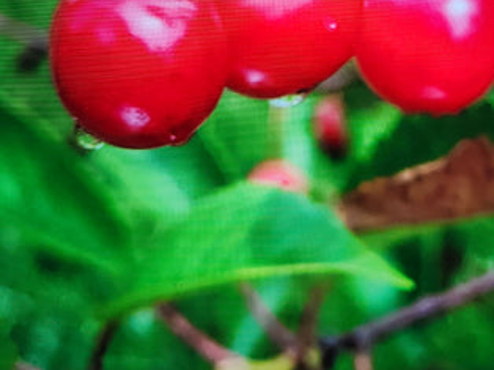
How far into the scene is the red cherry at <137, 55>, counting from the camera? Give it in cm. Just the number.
14
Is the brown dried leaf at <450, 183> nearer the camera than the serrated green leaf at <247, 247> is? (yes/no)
No
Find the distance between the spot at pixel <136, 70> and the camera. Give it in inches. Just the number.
6
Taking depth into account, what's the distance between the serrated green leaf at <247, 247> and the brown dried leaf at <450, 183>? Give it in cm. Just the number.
5
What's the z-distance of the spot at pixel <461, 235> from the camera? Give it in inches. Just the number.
9
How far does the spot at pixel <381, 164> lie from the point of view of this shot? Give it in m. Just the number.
0.20
